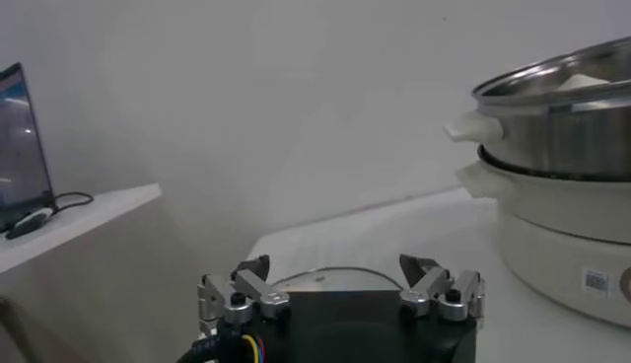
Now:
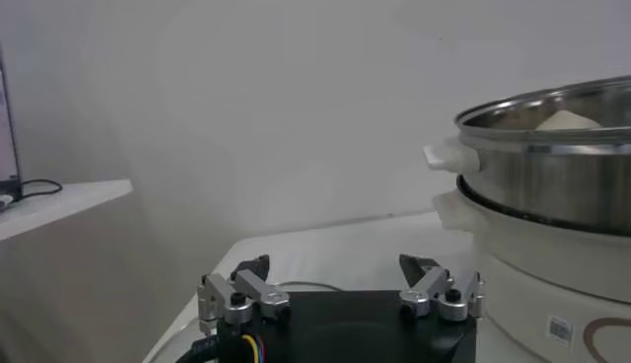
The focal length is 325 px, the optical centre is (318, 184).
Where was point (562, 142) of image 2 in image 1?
[582, 100]
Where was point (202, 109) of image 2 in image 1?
[216, 111]
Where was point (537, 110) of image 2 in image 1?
[552, 77]
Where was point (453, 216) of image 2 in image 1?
[478, 185]
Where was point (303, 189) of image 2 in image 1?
[321, 180]
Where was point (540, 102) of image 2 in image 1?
[554, 68]
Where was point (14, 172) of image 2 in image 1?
[46, 187]
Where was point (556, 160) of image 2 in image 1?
[578, 117]
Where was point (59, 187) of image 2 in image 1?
[90, 198]
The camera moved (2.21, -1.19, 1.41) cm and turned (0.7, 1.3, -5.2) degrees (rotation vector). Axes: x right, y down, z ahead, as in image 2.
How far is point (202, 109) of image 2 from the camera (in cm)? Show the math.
Match in image 1: (216, 111)
Lens distortion: small
Corrected for the turn = (216, 111) rotated by (-0.7, -1.3, 5.2) degrees = (215, 105)
Disparity in x = 215 - 202 = 13 px
Pixels from centre = 215 - 318 = -103 px
Depth = (focal length * move right - pixels from centre * move ahead) / disparity = (325 * 2.21 - (-103) * 1.41) / 13 = (718.25 - (-145.23)) / 13 = 863.48 / 13 = 66.4 cm
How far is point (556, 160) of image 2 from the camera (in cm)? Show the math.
Match in image 1: (578, 117)
Lens distortion: small
Corrected for the turn = (578, 117) rotated by (-0.7, -1.3, 5.2) degrees = (570, 145)
Disparity in y = 145 - 160 = -15 px
Pixels from centre = 145 - 184 = -39 px
Depth = (focal length * move down - pixels from centre * move ahead) / disparity = (325 * (-1.19) - (-39) * 1.41) / (-15) = (-386.75 - (-54.99)) / (-15) = -331.76 / (-15) = 22.1 cm
